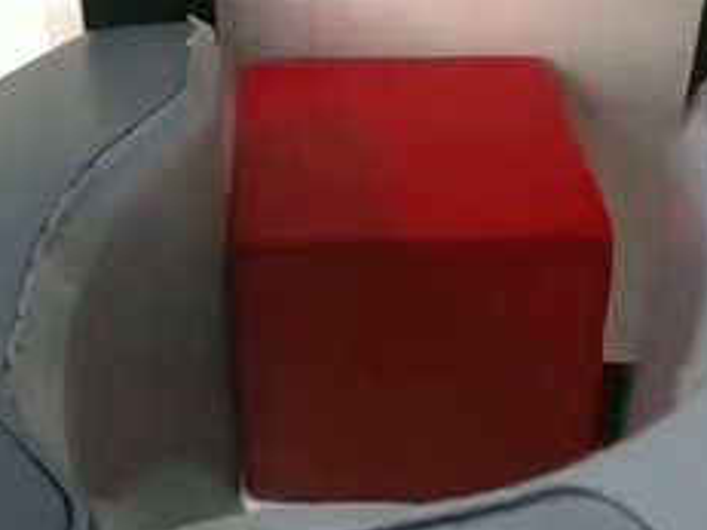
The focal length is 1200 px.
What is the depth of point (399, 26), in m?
0.155
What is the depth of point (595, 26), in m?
0.152
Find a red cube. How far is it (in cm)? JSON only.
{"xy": [417, 212], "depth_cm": 12.6}
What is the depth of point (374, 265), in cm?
12.4
